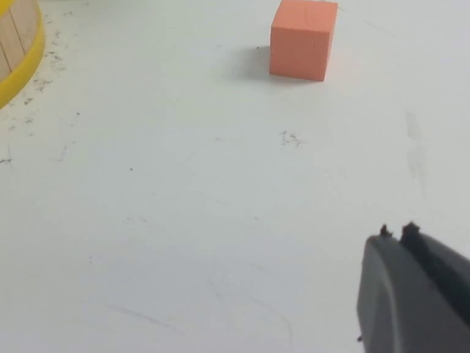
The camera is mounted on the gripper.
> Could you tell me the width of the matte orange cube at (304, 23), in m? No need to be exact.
Around 0.04 metres
